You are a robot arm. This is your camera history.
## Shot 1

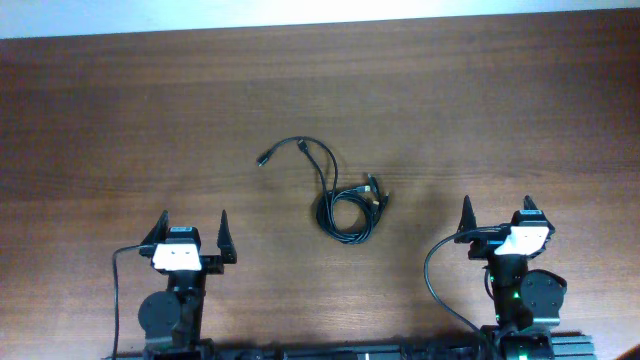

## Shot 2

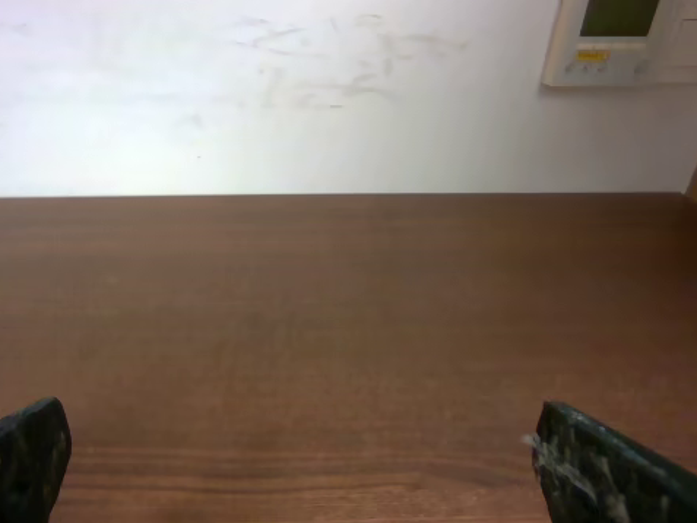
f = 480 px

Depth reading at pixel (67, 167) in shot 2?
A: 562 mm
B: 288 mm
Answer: A
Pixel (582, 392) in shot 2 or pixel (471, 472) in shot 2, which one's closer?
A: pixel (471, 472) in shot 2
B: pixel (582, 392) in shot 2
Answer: A
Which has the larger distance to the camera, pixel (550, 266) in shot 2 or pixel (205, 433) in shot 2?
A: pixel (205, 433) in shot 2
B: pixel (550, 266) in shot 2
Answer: B
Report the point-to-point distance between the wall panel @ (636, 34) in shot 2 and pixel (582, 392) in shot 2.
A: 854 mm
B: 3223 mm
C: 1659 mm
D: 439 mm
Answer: D
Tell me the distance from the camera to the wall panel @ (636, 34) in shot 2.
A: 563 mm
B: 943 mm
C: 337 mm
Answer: A
